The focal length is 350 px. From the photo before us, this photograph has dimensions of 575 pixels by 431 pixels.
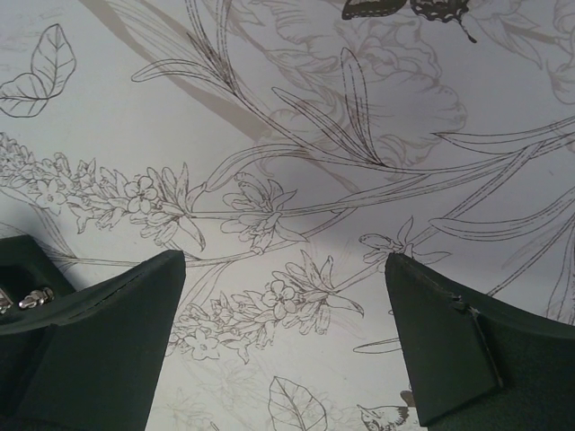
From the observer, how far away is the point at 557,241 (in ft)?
0.570

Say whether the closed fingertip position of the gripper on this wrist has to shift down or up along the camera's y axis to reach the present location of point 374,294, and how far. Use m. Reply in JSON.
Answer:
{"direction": "down", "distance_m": 0.024}

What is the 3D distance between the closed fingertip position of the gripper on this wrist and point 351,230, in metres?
0.057

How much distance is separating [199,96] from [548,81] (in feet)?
0.576

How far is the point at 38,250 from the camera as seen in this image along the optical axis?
21.8 centimetres

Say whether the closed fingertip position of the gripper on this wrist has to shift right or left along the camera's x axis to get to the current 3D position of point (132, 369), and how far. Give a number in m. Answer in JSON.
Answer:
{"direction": "left", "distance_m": 0.040}

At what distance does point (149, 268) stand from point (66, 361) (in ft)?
0.151

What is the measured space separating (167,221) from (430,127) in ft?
0.502

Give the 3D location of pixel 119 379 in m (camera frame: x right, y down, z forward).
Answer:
(-0.046, 0.043, 0.094)

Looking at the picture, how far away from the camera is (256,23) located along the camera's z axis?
7.30 inches

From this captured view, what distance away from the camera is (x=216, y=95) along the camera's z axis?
193 mm

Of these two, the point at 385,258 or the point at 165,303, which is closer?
the point at 165,303

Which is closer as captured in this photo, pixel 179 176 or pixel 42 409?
pixel 42 409

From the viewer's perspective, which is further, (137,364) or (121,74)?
(121,74)

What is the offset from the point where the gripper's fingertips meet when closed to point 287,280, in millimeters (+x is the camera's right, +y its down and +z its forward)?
(4, 17, 49)

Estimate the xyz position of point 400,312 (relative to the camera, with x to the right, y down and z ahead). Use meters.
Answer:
(0.042, 0.036, 0.134)

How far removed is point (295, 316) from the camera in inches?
7.85

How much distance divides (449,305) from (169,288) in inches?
3.74

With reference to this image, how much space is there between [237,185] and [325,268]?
0.067m

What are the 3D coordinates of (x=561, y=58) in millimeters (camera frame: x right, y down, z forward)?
(128, -75, 165)

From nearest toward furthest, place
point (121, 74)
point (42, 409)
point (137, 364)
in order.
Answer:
point (42, 409), point (137, 364), point (121, 74)

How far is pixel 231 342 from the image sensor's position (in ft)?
0.680

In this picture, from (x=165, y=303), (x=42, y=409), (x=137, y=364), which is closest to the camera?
(x=42, y=409)

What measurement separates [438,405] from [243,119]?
0.157 meters

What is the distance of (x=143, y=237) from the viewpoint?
20.9cm

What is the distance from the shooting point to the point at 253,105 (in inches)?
7.49

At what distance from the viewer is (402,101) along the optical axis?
17.8 cm
